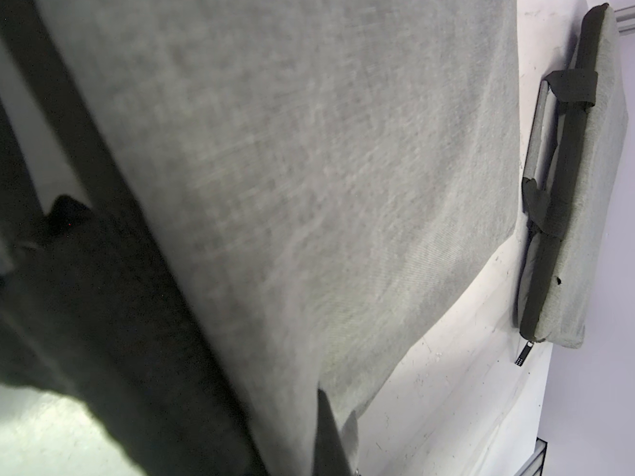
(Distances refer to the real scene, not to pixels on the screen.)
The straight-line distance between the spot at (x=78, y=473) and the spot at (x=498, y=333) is 15.7 inches.
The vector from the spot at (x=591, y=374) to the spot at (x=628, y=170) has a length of 13.7 inches.
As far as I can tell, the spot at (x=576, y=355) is 25.0 inches from the camera.
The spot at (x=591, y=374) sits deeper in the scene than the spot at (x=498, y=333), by 9.2 inches.
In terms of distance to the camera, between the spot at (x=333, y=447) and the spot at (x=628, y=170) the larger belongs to the spot at (x=628, y=170).
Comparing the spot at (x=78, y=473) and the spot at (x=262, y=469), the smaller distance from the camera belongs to the spot at (x=262, y=469).
